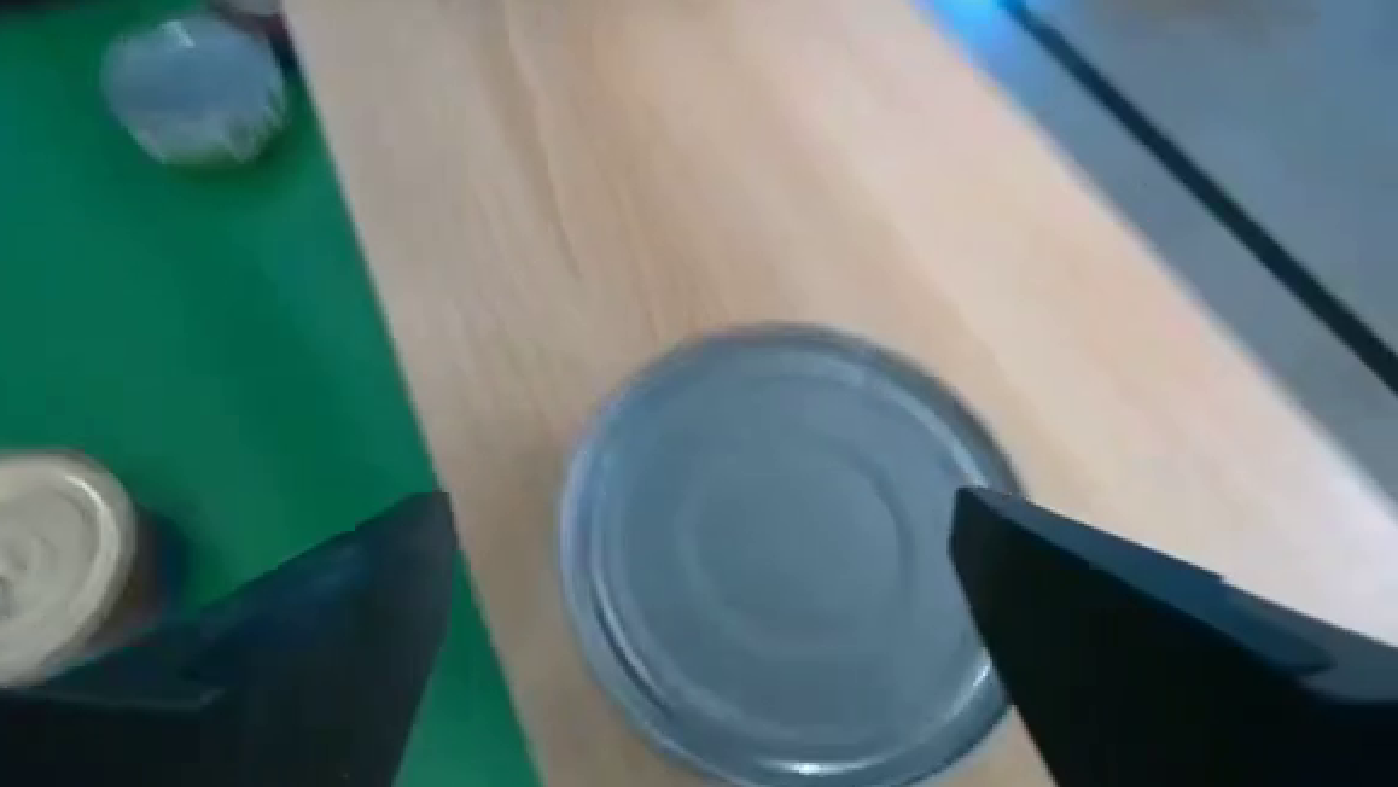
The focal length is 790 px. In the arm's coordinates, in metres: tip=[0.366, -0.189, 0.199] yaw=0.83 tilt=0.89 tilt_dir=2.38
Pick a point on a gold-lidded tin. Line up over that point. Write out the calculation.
Gold-lidded tin: at (6, 575)
Going straight down, the gripper lands at: (684, 629)
Offset right in the picture ≈ -0.224 m
Offset up in the picture ≈ 0.040 m
Picture right, in the arm's axes = (cos(yaw), sin(yaw)) = (cos(0.83), sin(0.83)) = (0.675, 0.738)
Picture up, in the arm's axes = (-sin(yaw), cos(yaw)) = (-0.738, 0.675)
Move = offset right · picture right + offset up · picture up = -0.224 · (0.675, 0.738) + 0.040 · (-0.738, 0.675) = (-0.181, -0.138) m
Target = tip + move = (0.366, -0.189) + (-0.181, -0.138) = (0.185, -0.327) m
Length of the move = √((-0.181)² + (-0.138)²) = 0.228 m
Already lined up (within 0.02 m)? 0.228 ≥ 0.02, so no
